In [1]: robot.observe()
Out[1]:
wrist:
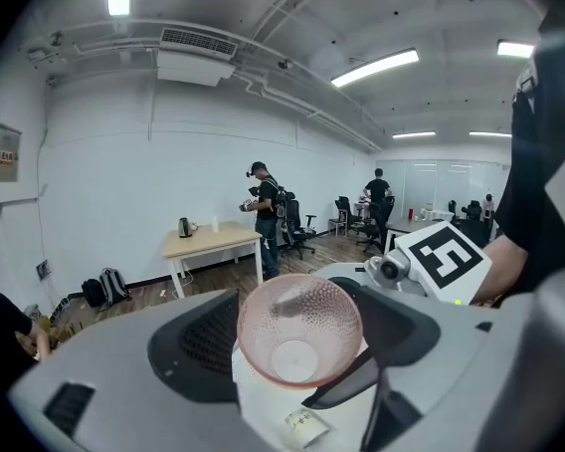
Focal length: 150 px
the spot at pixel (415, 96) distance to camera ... 2.01 m.
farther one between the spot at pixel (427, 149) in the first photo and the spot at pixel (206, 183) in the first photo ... The spot at pixel (427, 149) in the first photo.
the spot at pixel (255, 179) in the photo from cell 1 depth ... 2.56 m.
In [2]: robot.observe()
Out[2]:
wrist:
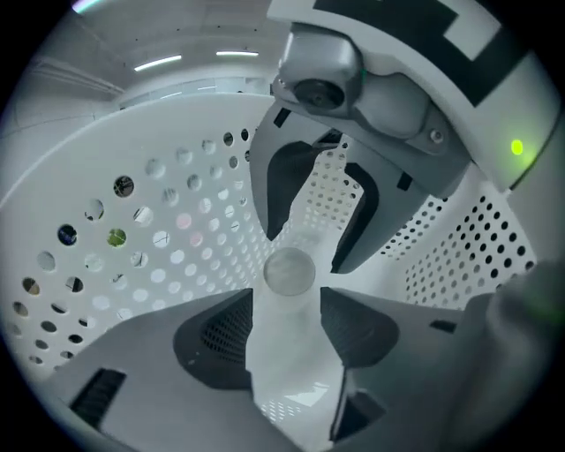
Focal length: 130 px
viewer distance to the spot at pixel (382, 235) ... 0.09 m.
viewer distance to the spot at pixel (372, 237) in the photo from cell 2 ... 0.09 m.
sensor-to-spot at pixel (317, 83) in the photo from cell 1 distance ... 2.29 m.
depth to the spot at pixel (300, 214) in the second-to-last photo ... 3.34 m.
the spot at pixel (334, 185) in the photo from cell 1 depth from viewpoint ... 3.91 m.
